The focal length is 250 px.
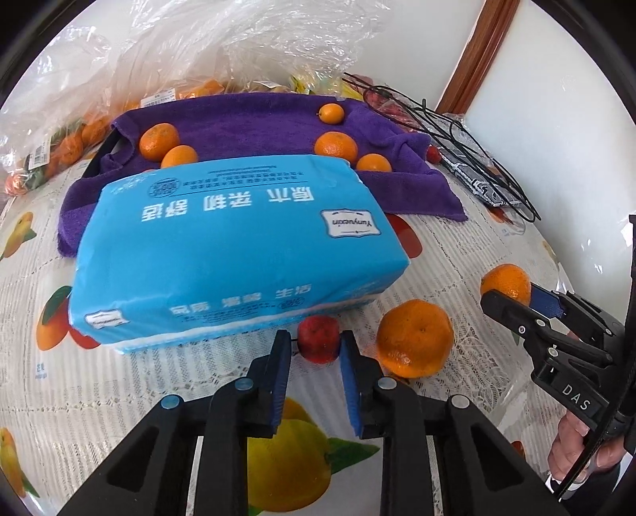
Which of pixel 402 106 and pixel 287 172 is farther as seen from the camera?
pixel 402 106

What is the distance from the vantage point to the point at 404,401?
0.066 m

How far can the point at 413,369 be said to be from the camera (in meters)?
0.108

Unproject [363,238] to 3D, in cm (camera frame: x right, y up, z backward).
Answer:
(2.2, 1.6, -10.5)

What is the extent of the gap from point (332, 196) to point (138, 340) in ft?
0.383

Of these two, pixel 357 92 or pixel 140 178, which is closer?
pixel 140 178

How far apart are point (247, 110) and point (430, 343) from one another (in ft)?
1.082

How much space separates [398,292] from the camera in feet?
0.546

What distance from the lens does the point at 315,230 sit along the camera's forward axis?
0.100 metres

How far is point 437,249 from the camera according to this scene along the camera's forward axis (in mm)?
201

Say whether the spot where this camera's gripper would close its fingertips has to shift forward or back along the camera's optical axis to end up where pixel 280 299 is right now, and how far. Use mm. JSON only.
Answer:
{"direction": "back", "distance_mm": 34}

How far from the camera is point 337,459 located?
0.322ft

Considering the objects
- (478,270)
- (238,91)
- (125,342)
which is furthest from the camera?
(238,91)

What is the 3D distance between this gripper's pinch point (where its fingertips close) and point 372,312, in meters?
0.045

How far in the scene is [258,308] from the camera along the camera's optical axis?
100 millimetres

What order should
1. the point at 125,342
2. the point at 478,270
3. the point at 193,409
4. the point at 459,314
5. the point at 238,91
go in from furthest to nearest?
the point at 238,91, the point at 478,270, the point at 459,314, the point at 125,342, the point at 193,409

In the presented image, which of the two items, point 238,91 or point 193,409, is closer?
point 193,409

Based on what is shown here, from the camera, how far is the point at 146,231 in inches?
3.19

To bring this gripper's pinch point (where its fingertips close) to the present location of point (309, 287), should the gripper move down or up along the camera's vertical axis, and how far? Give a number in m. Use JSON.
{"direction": "up", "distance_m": 0.030}

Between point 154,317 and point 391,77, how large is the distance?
1.997 ft

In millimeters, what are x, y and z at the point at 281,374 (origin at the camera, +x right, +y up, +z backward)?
(-12, -38, -88)

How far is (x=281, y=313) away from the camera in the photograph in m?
0.112

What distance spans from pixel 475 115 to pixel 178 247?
28.31 inches

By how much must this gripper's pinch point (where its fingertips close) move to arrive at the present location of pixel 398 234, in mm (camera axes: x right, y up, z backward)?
(73, 69, -67)

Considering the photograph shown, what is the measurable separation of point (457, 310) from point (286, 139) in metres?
0.246

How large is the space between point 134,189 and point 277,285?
0.291 ft

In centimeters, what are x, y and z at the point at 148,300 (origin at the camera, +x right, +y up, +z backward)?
(-5.8, -0.9, -7.2)
